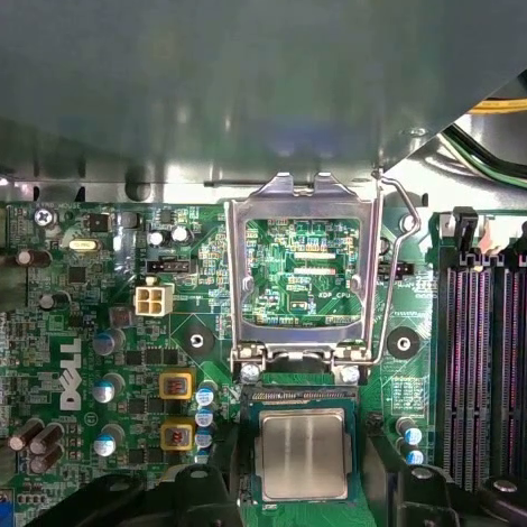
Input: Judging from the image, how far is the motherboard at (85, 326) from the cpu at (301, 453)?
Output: About 9.0 cm.
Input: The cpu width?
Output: 3.3 cm, roughly.
